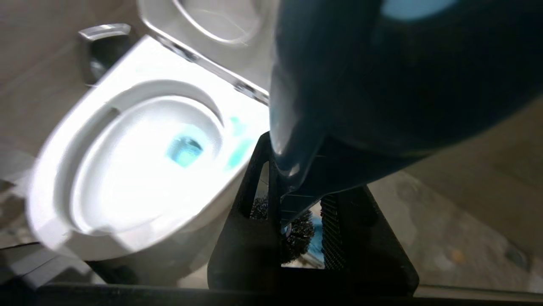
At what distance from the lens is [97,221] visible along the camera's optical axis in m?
0.578

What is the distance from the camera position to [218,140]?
686 millimetres

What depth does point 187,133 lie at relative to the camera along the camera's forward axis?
2.539ft

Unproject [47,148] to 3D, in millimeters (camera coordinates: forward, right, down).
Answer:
(543, -456, -8)

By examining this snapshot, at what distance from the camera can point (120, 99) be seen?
62.7 centimetres

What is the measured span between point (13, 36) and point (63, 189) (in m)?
0.476

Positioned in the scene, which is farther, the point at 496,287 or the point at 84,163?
the point at 496,287

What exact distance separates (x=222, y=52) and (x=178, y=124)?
0.270m

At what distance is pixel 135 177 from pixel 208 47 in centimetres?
37.5

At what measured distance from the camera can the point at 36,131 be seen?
0.894 metres

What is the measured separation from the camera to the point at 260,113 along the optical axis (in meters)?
0.626

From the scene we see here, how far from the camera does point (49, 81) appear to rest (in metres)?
0.841

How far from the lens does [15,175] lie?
867 millimetres

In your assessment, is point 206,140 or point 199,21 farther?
point 206,140

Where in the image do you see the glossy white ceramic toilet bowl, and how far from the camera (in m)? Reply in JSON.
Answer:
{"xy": [127, 170], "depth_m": 0.688}

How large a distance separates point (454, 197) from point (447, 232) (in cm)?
12.7

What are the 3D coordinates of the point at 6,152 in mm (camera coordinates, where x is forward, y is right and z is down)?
(850, -841, 1)

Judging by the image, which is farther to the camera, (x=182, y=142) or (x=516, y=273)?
(x=516, y=273)
